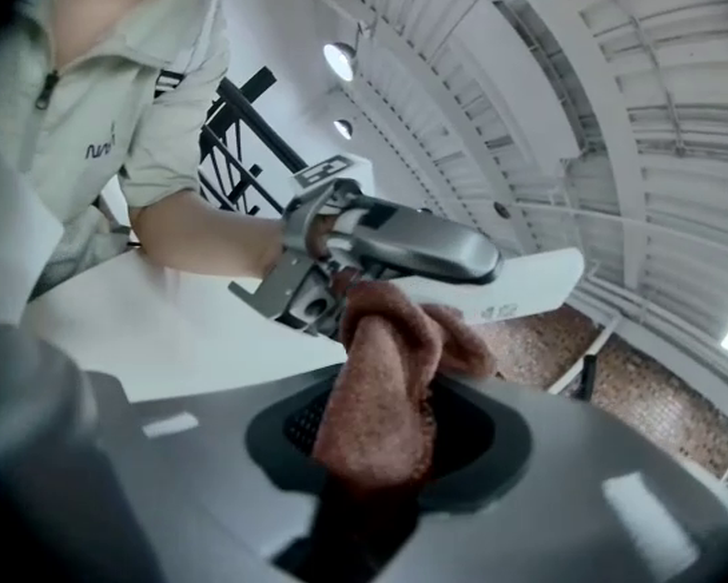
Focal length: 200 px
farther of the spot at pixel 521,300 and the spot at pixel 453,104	the spot at pixel 453,104
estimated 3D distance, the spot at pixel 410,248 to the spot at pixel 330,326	0.111 m
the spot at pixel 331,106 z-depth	4.158 m
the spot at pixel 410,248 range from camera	0.100 m
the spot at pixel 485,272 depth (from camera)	0.089 m
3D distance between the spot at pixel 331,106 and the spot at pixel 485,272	6.463 m
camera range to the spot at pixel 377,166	5.210 m
